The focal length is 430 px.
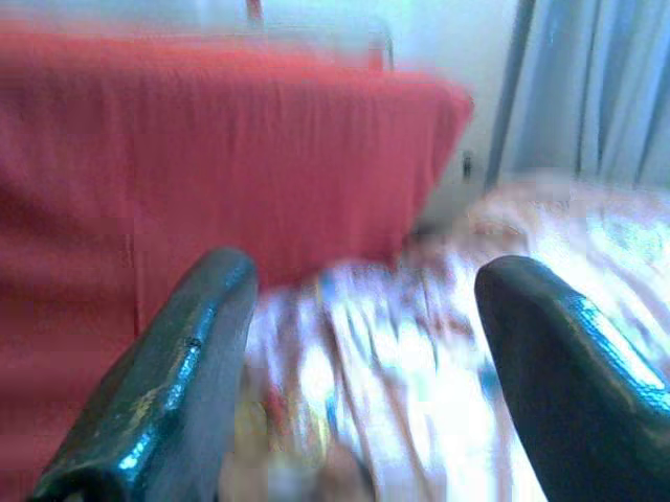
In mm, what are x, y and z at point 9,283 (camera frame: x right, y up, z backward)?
(-273, -27, -345)

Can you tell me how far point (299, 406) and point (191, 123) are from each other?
0.33m

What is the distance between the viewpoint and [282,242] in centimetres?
62.8

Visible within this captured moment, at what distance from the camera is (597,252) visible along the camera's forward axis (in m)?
0.98

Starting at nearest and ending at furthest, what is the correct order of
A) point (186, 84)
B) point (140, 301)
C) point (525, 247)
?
point (186, 84) < point (140, 301) < point (525, 247)

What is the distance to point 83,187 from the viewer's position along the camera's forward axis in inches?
14.01

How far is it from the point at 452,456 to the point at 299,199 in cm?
38.1

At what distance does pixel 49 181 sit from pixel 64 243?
0.06m

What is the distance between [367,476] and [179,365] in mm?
480

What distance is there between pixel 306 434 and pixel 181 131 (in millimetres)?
349

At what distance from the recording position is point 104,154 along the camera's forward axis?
357 mm

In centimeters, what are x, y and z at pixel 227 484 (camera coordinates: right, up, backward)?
(-12.9, -27.3, -48.6)

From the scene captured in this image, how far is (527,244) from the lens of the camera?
101.7 cm

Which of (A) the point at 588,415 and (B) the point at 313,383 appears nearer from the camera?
(A) the point at 588,415

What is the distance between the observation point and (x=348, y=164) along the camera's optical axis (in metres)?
0.63

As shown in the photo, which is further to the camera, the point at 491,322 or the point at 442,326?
the point at 442,326

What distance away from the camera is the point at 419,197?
0.89 m

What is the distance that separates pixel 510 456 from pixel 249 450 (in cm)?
30.9

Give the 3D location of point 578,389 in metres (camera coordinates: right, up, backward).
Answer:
(0.037, -0.021, -0.064)

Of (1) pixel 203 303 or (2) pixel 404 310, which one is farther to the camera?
(2) pixel 404 310

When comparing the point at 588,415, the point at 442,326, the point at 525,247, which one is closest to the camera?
the point at 588,415

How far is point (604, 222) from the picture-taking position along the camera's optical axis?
1.14m

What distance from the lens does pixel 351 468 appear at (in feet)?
1.56
